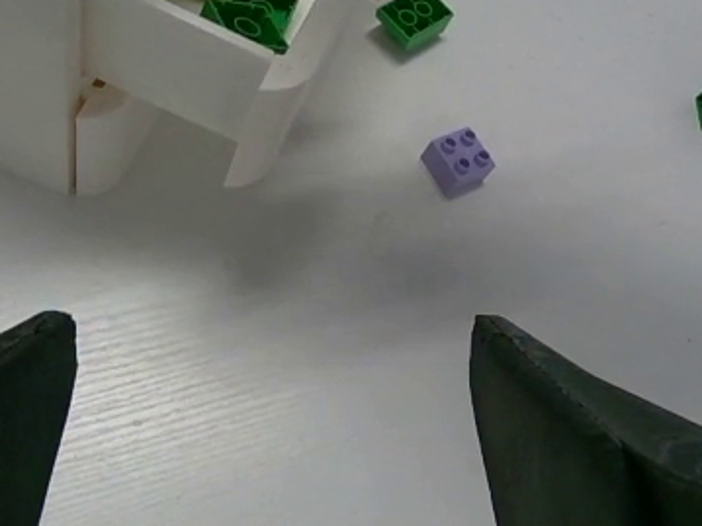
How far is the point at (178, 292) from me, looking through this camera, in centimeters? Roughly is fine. Approximately 41 cm
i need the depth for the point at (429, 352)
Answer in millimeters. Approximately 438 mm
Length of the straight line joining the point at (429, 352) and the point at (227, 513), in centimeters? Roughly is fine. Approximately 14 cm
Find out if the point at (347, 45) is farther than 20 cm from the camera Yes
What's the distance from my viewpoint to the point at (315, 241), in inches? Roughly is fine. Approximately 18 in
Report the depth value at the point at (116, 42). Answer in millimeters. Approximately 311 mm
